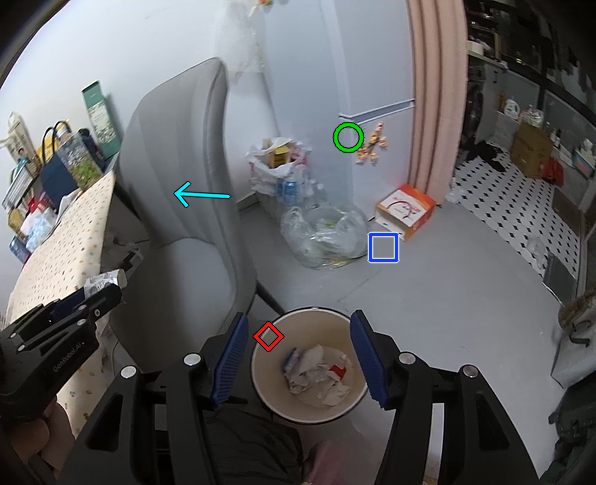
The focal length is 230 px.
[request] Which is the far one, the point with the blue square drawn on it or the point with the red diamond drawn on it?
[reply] The point with the blue square drawn on it.
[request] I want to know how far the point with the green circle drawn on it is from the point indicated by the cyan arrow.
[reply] 0.598 m.
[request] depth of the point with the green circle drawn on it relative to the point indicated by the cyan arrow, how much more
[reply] 0.188 m.
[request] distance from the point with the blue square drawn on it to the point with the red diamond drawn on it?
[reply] 0.759 m.
